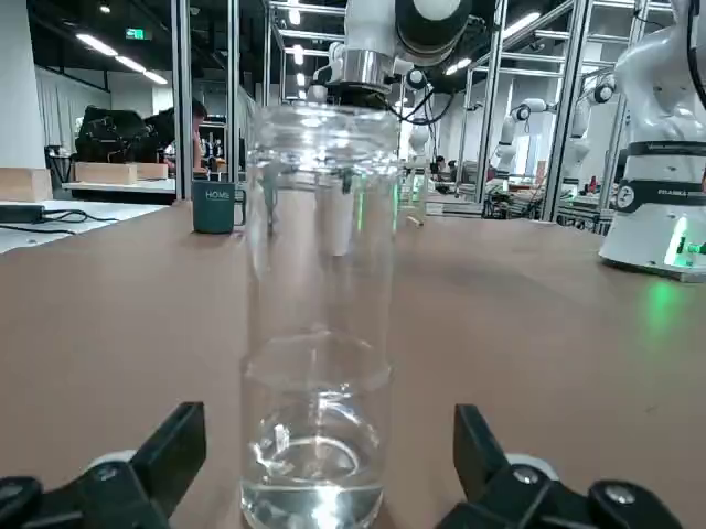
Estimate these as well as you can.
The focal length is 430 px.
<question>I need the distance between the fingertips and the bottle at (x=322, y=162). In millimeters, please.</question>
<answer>87</answer>
